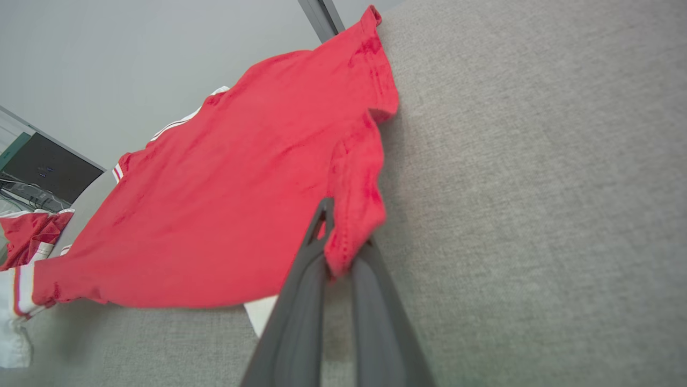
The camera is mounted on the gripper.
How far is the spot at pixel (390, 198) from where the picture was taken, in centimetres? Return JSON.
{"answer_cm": 14.8}
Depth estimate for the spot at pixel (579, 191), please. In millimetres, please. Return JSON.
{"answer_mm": 109}
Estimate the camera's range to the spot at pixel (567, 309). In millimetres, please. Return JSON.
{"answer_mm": 92}
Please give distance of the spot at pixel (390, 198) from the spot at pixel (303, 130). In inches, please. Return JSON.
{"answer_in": 3.8}
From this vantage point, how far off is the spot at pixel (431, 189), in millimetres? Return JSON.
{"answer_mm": 140}
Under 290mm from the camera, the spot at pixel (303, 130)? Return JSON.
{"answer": true}
